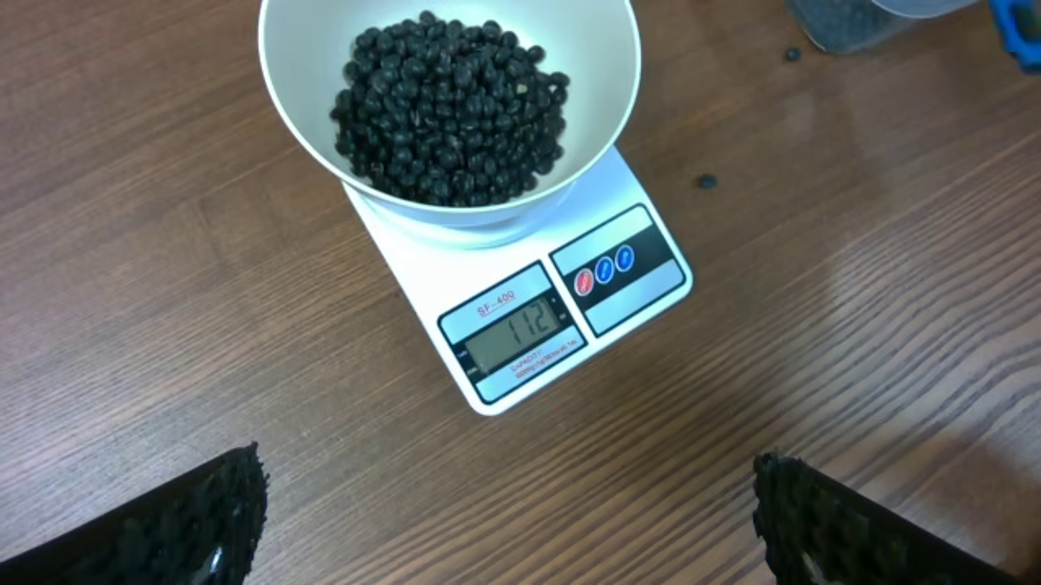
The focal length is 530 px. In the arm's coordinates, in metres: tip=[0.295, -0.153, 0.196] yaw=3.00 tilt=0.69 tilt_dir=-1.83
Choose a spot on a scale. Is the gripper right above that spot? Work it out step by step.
Scale: pixel (529, 290)
Spot straight below the gripper: (482, 438)
Offset right in the picture ≈ 0.024 m
Offset up in the picture ≈ 0.081 m
Picture right, in the arm's axes = (cos(yaw), sin(yaw)) = (cos(3.00), sin(3.00)) = (-0.990, 0.141)
Picture up, in the arm's axes = (-sin(yaw), cos(yaw)) = (-0.141, -0.990)
Move = offset right × picture right + offset up × picture up = 0.024 × (-0.990, 0.141) + 0.081 × (-0.141, -0.990) = (-0.035, -0.077) m
Target = tip + move = (0.295, -0.153) + (-0.035, -0.077) = (0.260, -0.230) m
Length of the move = √((-0.035)² + (-0.077)²) = 0.085 m
Lined up (within 0.02 m)? 0.085 ≥ 0.02, so no
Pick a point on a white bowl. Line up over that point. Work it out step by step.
White bowl: pixel (583, 30)
Spot straight below the gripper: (482, 438)
Offset right in the picture ≈ 0.045 m
Offset up in the picture ≈ 0.210 m
Picture right, in the arm's axes = (cos(yaw), sin(yaw)) = (cos(3.00), sin(3.00)) = (-0.990, 0.141)
Picture up, in the arm's axes = (-sin(yaw), cos(yaw)) = (-0.141, -0.990)
Move = offset right × picture right + offset up × picture up = 0.045 × (-0.990, 0.141) + 0.210 × (-0.141, -0.990) = (-0.074, -0.202) m
Target = tip + move = (0.295, -0.153) + (-0.074, -0.202) = (0.221, -0.355) m
Length of the move = √((-0.074)² + (-0.202)²) = 0.215 m
Lined up before moving (within 0.02 m)? 0.215 ≥ 0.02, so no
